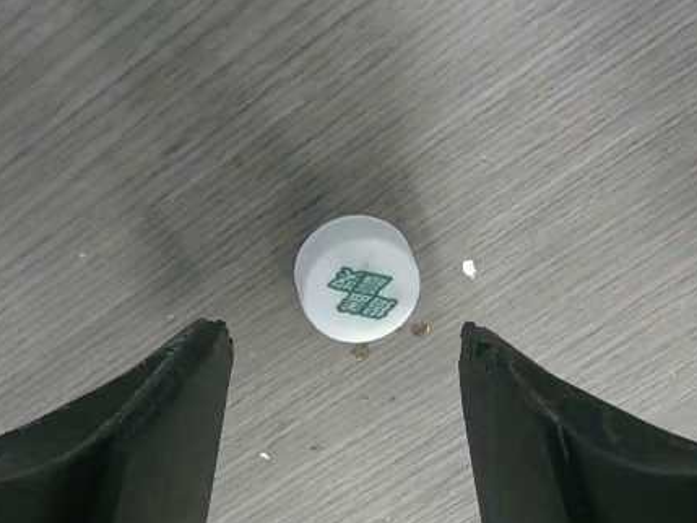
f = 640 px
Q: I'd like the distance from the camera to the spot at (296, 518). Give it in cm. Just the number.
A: 20.0
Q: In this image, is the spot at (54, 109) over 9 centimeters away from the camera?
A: Yes.
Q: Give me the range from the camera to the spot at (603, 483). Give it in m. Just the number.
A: 0.066
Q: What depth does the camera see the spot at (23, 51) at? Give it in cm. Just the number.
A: 12.9
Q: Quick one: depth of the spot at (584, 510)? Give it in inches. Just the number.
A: 2.8
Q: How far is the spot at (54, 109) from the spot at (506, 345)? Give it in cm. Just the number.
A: 10.6
